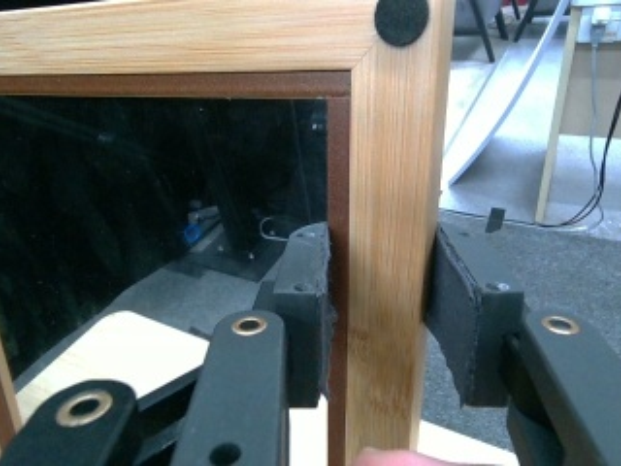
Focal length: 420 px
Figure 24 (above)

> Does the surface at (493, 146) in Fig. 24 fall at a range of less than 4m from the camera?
Yes.
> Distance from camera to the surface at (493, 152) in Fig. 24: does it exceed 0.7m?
Yes.
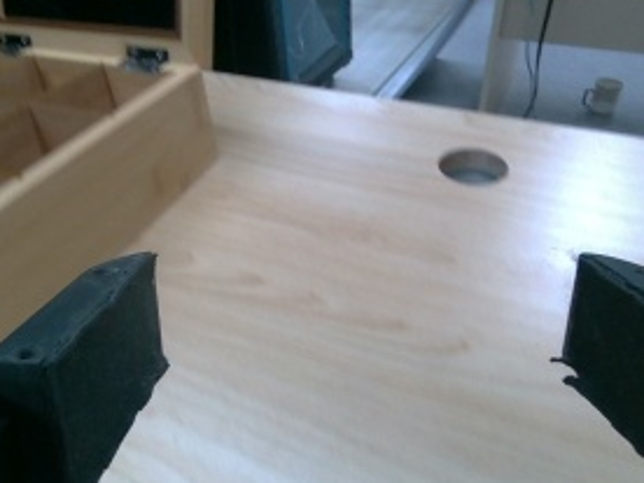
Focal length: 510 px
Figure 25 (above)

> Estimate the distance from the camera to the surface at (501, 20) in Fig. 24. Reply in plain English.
Relative to the camera, the surface at (501, 20) in Fig. 24 sits at a depth of 3.01m.
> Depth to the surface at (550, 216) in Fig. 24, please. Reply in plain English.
The surface at (550, 216) in Fig. 24 appears at a camera distance of 1.38m.
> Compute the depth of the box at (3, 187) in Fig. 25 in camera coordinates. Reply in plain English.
The distance from the camera to the box at (3, 187) in Fig. 25 comes out to 0.24m.
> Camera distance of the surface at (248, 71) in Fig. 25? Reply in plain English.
The surface at (248, 71) in Fig. 25 appears at a camera distance of 1.55m.
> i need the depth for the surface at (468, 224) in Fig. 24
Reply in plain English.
From where the picture was taken, the surface at (468, 224) in Fig. 24 is about 1.44m away.
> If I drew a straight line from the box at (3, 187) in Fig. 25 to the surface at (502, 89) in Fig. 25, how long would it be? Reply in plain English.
The surface at (502, 89) in Fig. 25 lies at a distance from the box at (3, 187) in Fig. 25 of about 1.74m.
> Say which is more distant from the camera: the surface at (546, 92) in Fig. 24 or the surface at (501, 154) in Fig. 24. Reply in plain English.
Of the surface at (546, 92) in Fig. 24 and the surface at (501, 154) in Fig. 24, the one with the larger depth is the surface at (546, 92) in Fig. 24.
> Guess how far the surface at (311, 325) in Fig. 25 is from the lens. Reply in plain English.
The estimated depth of the surface at (311, 325) in Fig. 25 from the camera is 0.26m.
